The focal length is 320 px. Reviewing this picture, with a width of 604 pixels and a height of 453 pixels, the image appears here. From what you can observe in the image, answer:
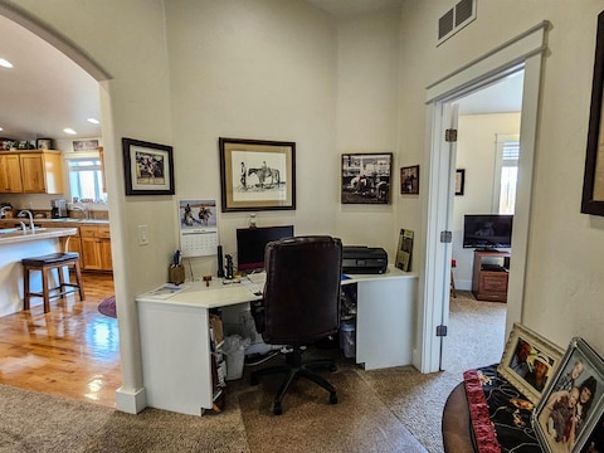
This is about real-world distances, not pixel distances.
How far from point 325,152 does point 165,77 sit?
4.61ft

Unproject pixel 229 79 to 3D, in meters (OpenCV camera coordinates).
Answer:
(-0.58, -1.19, 2.62)

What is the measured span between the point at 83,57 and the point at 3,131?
6149mm

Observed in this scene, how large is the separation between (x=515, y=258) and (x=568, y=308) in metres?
0.36

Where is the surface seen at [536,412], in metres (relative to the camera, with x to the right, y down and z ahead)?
(0.70, 0.55, 0.92)

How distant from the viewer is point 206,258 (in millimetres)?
2701

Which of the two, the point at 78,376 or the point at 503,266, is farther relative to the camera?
the point at 503,266

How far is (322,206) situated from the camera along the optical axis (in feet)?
9.85

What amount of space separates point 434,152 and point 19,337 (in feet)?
14.3

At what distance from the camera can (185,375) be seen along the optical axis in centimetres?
215

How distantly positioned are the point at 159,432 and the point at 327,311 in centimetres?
127

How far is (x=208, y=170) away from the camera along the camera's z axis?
2.64 m

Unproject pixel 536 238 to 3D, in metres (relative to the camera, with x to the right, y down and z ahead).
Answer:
(1.06, 0.05, 1.39)

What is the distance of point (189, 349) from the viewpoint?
211 centimetres

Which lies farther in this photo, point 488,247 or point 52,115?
point 52,115

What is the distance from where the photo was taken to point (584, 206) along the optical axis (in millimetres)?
1094

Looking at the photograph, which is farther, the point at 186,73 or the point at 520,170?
the point at 186,73

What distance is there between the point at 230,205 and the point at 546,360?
229 cm

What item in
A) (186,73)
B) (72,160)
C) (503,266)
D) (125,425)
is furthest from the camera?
(72,160)

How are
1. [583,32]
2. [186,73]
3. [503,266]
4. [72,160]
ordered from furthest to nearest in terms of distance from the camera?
1. [72,160]
2. [503,266]
3. [186,73]
4. [583,32]

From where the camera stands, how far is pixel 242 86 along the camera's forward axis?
2.66 meters

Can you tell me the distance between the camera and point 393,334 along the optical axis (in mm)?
2604

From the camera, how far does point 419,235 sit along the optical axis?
251 cm
